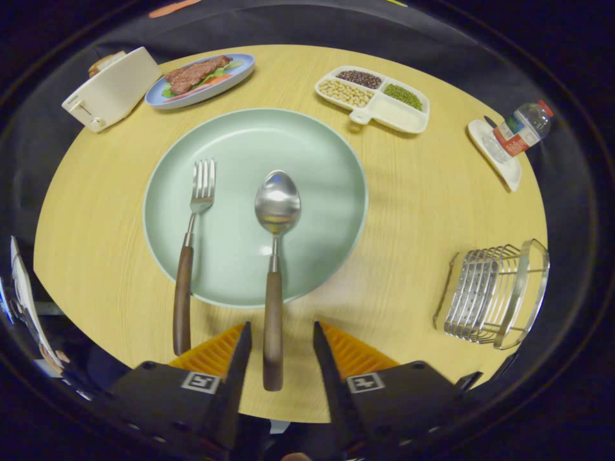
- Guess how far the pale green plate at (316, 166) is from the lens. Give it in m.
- The pale green plate at (316, 166) sits about 0.189 m away.
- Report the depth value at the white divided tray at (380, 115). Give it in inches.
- About 8.3 in from the camera.
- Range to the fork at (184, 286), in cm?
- It's 12.8 cm away.
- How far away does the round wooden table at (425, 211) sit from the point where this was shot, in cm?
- About 19.3 cm from the camera.
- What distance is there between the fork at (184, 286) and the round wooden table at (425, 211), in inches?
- 9.3 in or so.
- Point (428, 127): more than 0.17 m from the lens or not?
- Yes.
